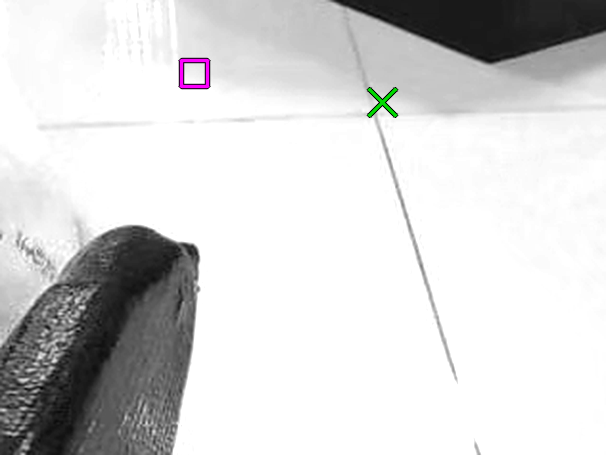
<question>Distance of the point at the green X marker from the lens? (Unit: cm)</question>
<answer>90.0 cm</answer>
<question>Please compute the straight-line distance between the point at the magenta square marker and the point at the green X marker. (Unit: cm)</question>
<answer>22.2 cm</answer>
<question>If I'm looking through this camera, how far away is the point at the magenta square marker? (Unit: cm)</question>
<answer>91.9 cm</answer>
